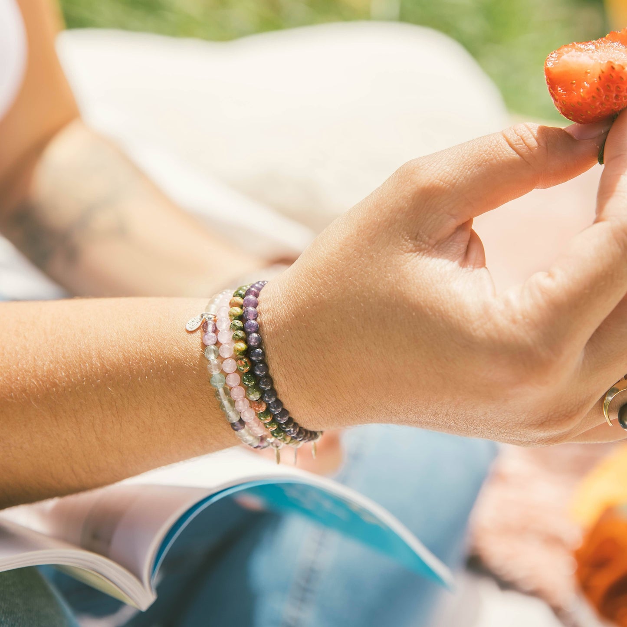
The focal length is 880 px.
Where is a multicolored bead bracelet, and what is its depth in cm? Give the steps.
Position in the image: (246, 372)
Edge pixels: (215, 294), (278, 460)
Span in the image = sqrt((278 - 215)^2 + (460 - 294)^2) = 178 px
Real span: about 6.3 cm
Distance from the camera = focal length * real span / span in the image = 880 * 6.3 / 178 = 31.1 cm
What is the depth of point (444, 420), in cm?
30.4
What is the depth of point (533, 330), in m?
0.272
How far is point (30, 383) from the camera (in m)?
0.316
